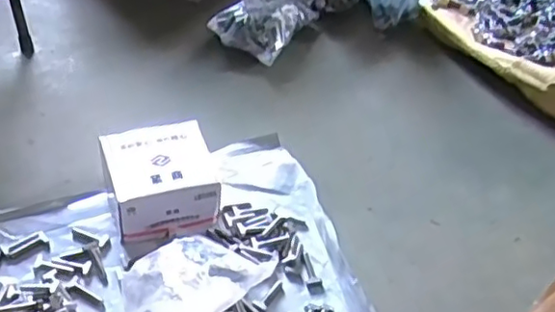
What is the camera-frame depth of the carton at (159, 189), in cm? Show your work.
Opposite edges: (123, 131), (154, 248)
Actual size across the line of sight ≈ 17.1 cm
Apparent size = sqrt((154 - 123)^2 + (248 - 131)^2) = 121 px
Focal length ≈ 620 px
Depth = focal length * actual size / apparent size = 620 * 17.1 / 121 = 87.6 cm
